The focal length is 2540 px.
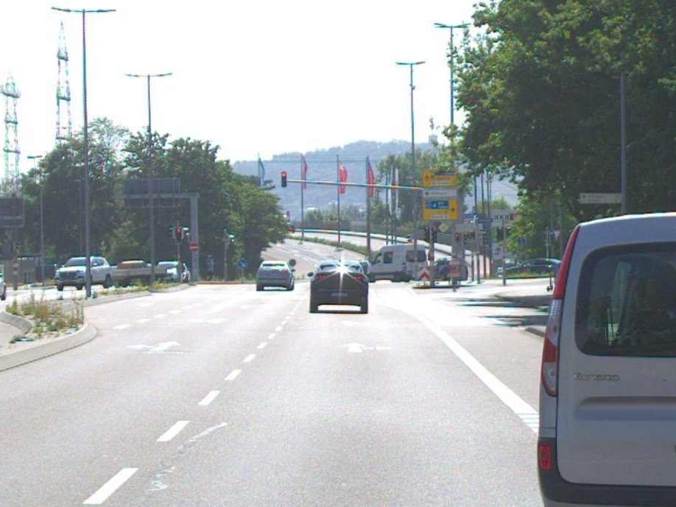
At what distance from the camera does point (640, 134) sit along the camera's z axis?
69.3 metres

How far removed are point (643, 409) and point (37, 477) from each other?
23.6ft

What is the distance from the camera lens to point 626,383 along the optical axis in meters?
12.0

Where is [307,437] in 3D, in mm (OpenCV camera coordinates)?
(-271, 1629, 22506)

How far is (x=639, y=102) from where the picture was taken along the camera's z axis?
67.3 metres

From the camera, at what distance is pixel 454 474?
18503 mm

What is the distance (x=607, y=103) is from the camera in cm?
7121

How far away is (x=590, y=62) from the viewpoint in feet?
224

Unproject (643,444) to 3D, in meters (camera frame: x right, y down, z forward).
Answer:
(1.44, 0.89, 11.90)

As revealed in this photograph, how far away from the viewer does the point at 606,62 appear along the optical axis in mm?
68341

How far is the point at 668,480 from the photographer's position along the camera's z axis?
1183 centimetres

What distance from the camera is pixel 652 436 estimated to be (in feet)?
39.1

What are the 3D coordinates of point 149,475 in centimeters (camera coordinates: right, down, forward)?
(-135, 159, 1826)
